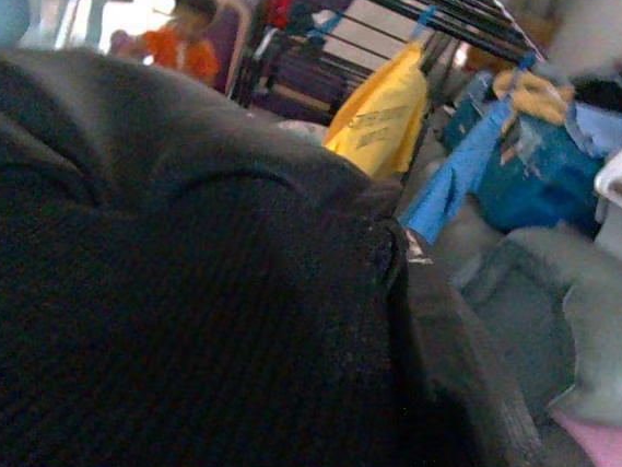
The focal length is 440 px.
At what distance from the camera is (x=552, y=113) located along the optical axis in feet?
3.541

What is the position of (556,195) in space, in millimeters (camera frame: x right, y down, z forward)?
(561, -87, 986)

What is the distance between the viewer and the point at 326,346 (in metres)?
0.058

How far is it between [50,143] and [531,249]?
941 mm

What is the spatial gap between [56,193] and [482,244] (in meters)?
1.045

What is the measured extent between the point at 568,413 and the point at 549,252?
1.044ft

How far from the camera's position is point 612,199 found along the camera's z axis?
90.4 centimetres

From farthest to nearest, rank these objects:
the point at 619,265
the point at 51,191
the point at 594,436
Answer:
the point at 619,265 → the point at 594,436 → the point at 51,191

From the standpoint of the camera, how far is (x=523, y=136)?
105.3 cm

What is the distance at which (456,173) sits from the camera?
743mm

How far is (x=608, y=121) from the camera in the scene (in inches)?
39.99

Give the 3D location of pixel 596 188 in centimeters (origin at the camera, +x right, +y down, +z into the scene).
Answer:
(61.5, -9.7, 92.9)

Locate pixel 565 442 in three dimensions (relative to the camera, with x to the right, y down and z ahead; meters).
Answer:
(0.370, 0.304, 0.631)

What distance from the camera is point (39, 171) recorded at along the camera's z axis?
82 millimetres

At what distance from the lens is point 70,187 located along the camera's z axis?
0.267 feet

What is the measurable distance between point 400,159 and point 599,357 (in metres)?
0.472

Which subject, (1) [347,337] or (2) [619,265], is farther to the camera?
(2) [619,265]

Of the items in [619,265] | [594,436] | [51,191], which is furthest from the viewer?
[619,265]

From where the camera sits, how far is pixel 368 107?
685mm

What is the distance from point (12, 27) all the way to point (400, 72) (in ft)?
2.739

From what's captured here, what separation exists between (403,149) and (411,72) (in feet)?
0.581

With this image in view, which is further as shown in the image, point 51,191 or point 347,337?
point 51,191
